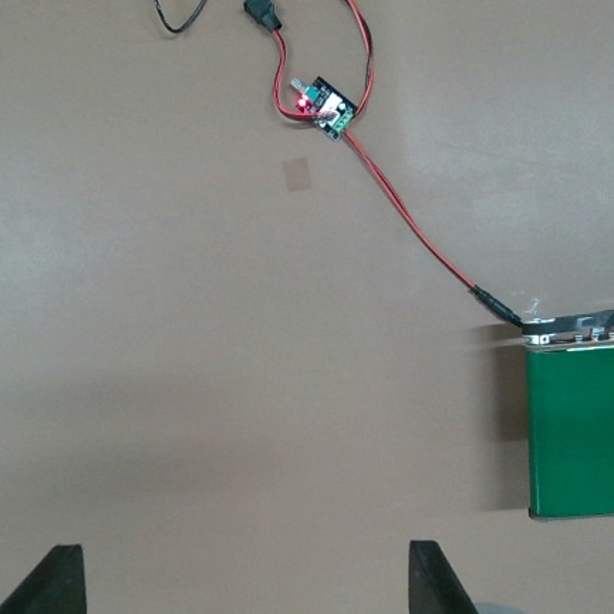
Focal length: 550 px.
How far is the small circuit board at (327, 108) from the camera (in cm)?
51.8
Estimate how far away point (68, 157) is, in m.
0.530
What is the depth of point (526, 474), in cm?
55.0
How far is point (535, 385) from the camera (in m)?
0.473
